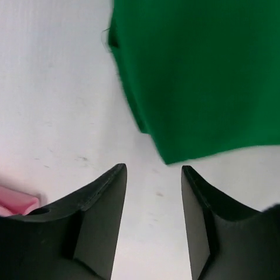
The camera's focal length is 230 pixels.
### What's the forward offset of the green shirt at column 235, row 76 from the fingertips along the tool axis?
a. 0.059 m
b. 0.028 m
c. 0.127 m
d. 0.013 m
a

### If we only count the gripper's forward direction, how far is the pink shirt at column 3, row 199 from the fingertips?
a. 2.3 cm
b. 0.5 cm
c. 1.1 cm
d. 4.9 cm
a

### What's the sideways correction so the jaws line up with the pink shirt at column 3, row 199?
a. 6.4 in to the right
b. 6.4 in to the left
b

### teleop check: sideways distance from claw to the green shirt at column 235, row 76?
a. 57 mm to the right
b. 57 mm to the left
a

